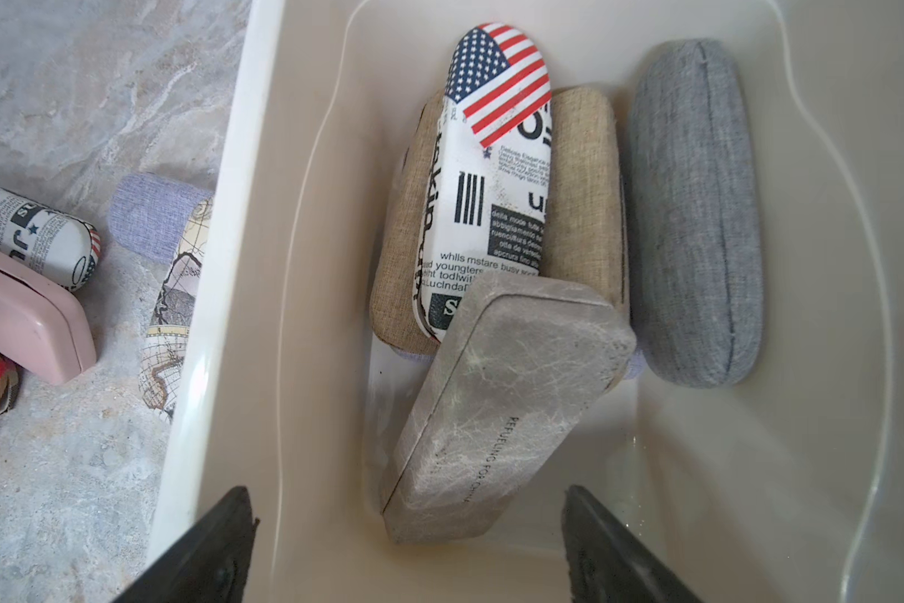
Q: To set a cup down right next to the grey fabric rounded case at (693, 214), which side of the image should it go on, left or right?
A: right
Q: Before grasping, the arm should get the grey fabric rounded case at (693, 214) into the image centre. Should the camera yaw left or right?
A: right
